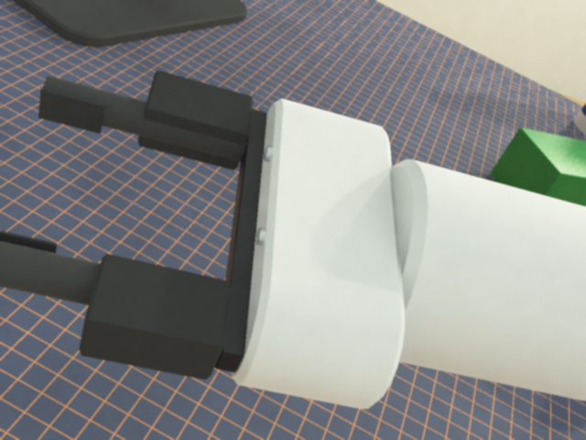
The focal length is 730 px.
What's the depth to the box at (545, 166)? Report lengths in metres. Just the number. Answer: 0.572
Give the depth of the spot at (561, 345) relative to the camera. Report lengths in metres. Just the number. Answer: 0.207
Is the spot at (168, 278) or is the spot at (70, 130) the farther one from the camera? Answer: spot at (70, 130)
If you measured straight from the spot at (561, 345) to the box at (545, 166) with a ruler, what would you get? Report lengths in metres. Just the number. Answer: 0.393
